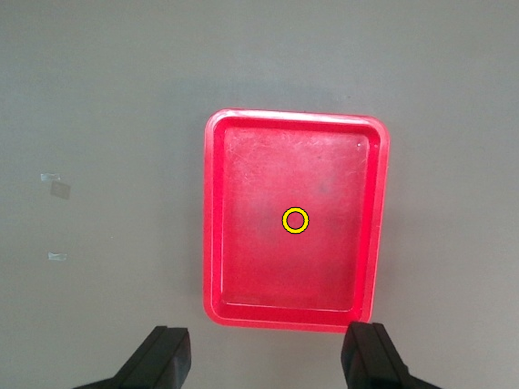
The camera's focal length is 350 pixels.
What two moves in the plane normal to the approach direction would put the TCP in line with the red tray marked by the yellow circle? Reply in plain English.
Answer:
The offset is 2.0cm to the right and 1.5cm up.
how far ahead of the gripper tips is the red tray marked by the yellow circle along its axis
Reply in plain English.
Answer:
Close to 39.3cm.
